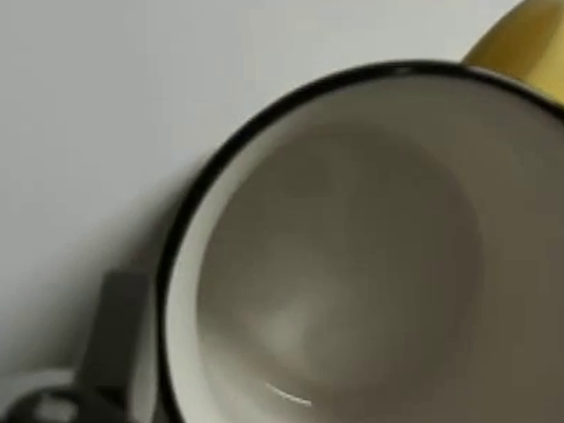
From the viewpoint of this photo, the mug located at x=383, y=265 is 24.9 cm away.
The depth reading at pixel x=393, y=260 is 24.9 cm.
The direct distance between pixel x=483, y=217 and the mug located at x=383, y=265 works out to 2.8 cm.
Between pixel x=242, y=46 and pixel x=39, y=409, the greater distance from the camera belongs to pixel x=242, y=46.
